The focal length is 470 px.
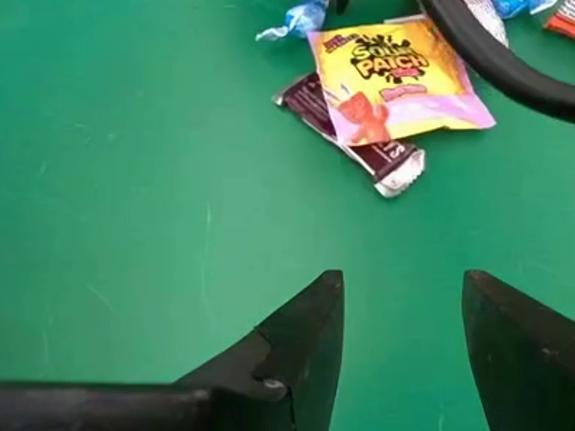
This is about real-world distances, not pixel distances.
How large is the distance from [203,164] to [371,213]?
8.8 centimetres

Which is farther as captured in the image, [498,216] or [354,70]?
[354,70]

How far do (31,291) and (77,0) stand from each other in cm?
17.8

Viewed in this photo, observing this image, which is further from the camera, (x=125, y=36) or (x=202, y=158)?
(x=125, y=36)

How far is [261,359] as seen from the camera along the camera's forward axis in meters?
0.07

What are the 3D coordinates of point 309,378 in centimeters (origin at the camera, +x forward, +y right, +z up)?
(6.7, 0.3, -2.3)

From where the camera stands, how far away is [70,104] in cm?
26.8

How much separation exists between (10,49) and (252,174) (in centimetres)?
16.9

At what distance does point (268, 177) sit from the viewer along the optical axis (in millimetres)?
234

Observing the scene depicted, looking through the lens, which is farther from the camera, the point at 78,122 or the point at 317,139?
the point at 78,122

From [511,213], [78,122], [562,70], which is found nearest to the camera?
[511,213]

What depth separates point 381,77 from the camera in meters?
0.23

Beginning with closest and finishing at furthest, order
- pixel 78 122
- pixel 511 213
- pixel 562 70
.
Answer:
pixel 511 213, pixel 562 70, pixel 78 122

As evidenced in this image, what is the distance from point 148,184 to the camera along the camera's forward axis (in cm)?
24.3

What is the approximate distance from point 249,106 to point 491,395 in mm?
199

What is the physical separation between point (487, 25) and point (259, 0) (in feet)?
0.43

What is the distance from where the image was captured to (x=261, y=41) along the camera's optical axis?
26.6cm

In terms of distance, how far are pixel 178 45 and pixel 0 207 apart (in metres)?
0.12

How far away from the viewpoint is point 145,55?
274 mm

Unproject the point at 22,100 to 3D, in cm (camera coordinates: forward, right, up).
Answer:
(27.4, -14.4, 6.3)

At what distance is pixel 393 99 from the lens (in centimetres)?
22.3

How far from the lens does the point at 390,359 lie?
0.20 m

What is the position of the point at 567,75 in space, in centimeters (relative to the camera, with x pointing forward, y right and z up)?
(23.0, 14.7, 7.4)
